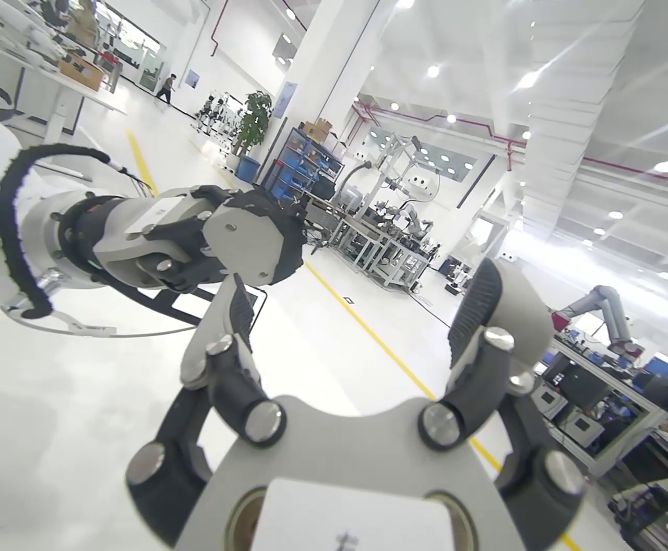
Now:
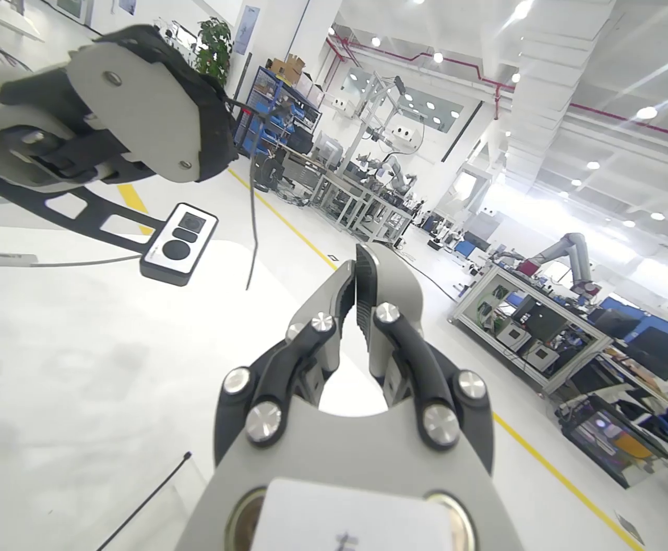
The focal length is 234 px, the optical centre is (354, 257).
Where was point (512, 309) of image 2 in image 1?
[543, 367]
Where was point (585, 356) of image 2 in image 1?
[637, 432]
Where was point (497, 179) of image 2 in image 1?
[514, 226]
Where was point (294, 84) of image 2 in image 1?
[321, 141]
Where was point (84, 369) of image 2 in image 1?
[125, 429]
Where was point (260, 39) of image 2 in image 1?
[296, 107]
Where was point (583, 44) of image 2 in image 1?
[591, 107]
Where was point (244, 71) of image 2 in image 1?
[279, 131]
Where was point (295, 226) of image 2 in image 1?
[313, 266]
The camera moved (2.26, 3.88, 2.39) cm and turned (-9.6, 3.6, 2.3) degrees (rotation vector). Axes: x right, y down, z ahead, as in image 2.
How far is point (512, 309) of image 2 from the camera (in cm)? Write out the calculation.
Match in image 1: (543, 367)
Lens distortion: small
With the camera's turn undone = (543, 367) rotated by (9.6, -3.6, -2.3) degrees = (513, 312)
Disparity in y = 312 - 309 = 3 px, too small to triangulate
Estimated depth ~ 301.0 cm
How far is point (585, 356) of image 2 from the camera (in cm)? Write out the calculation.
Match in image 1: (637, 432)
Lens distortion: too large to triangulate
Estimated depth ~ 250.1 cm
